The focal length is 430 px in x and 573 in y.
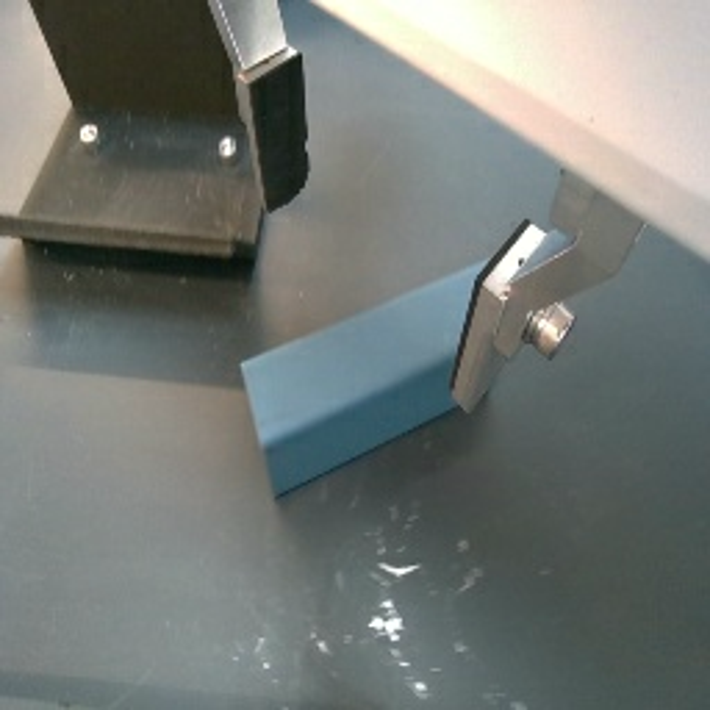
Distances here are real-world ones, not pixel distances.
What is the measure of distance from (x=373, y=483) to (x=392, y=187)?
0.129 meters

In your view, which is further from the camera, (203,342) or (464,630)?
(203,342)

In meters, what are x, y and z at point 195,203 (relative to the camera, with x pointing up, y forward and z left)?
(0.058, 0.220, 0.077)

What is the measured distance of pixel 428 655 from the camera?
0.149m

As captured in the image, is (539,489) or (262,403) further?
(539,489)

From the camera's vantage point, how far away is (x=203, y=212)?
21.8cm

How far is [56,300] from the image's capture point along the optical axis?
0.202m

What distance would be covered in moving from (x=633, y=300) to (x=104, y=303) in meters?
0.258

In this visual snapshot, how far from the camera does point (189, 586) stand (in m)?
0.155

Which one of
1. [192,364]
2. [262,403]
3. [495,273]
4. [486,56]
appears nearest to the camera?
[486,56]

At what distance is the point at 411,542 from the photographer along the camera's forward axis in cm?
16.5

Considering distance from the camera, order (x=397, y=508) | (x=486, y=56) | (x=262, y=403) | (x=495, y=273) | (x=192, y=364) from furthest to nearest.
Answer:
(x=192, y=364)
(x=397, y=508)
(x=262, y=403)
(x=495, y=273)
(x=486, y=56)

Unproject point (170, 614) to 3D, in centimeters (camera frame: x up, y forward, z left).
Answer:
(-6.9, 15.1, 6.2)

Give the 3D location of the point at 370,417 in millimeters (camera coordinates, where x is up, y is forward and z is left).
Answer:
(-17, 154, -8)

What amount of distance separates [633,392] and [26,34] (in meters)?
0.392

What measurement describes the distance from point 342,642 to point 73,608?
9.5 centimetres

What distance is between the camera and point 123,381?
0.611ft

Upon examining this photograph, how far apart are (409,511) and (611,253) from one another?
0.359ft

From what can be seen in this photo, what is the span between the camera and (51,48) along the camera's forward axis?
0.743 ft

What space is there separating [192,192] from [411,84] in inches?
5.92

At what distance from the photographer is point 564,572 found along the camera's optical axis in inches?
6.38

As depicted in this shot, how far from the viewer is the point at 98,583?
15.4 cm

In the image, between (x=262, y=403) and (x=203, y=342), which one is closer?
(x=262, y=403)
